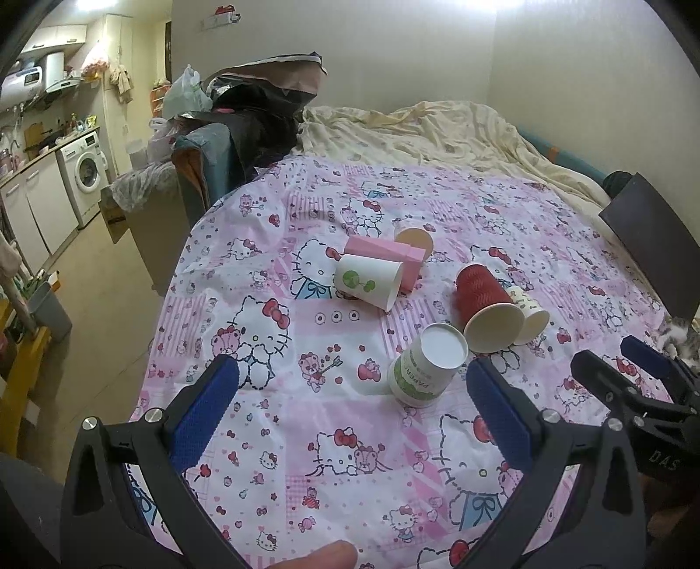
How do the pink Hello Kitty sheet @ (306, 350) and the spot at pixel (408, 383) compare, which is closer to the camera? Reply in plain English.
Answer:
In the depth comparison of the pink Hello Kitty sheet @ (306, 350) and the spot at pixel (408, 383), the closer one is the spot at pixel (408, 383).
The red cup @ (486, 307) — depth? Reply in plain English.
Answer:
The distance between the lens and the red cup @ (486, 307) is 0.292 m.
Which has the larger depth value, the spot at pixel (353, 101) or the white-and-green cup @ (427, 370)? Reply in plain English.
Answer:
Looking at the spot at pixel (353, 101) and the white-and-green cup @ (427, 370), the one further back is the spot at pixel (353, 101).
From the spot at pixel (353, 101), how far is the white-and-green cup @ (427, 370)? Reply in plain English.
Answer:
Between the spot at pixel (353, 101) and the white-and-green cup @ (427, 370), the distance is 1.645 m.
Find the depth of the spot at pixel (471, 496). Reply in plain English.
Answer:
From the lens, the spot at pixel (471, 496) is about 0.178 m away.
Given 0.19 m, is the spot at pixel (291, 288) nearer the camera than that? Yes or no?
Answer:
No.
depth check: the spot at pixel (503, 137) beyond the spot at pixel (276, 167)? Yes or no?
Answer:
Yes.
